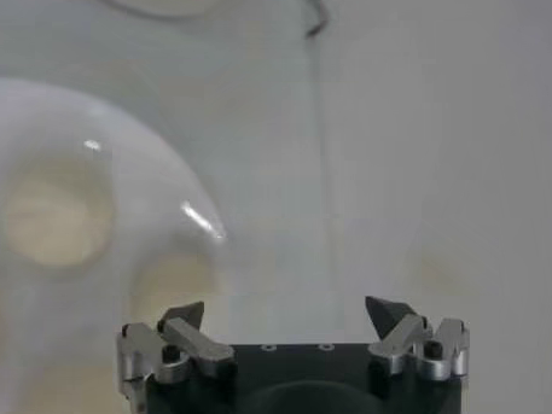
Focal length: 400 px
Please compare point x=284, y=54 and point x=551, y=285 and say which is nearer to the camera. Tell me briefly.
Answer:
point x=551, y=285
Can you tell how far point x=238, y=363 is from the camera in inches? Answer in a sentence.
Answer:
Point x=238, y=363 sits about 6.0 inches away.
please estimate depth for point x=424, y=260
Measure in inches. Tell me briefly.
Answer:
Around 18.3 inches.
